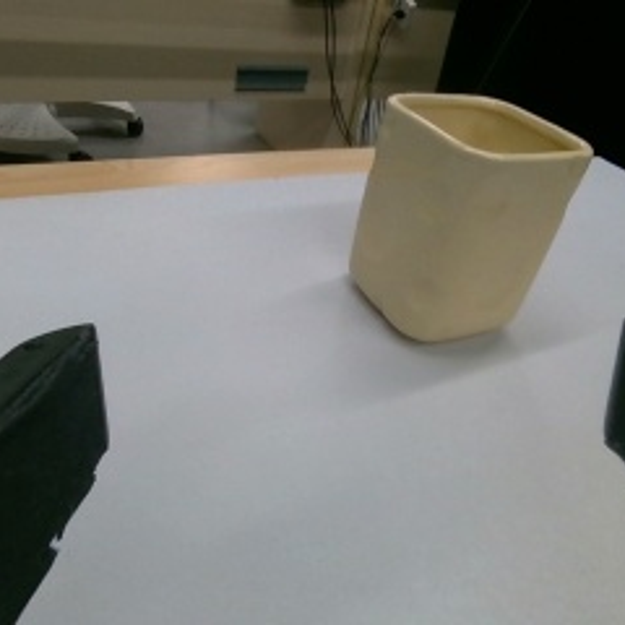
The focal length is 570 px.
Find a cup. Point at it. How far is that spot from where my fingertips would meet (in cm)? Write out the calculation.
Where the fingertips would meet: at (345, 350), depth ≈ 11.4 cm
Cup: at (459, 214), depth ≈ 25.2 cm
Ahead = object depth − fingertip depth = 25.2 − 11.4 = 13.8 cm
Right of the fingertips ≈ 6.3 cm
Down from the fingertips ≈ -5.1 cm
Total distance = √(ahead² + right² + down²) = √(13.8² + 6.3² + (-5.1)²) = 16.0 cm
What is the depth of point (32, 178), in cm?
42.7
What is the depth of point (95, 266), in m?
0.317
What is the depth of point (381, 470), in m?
0.235
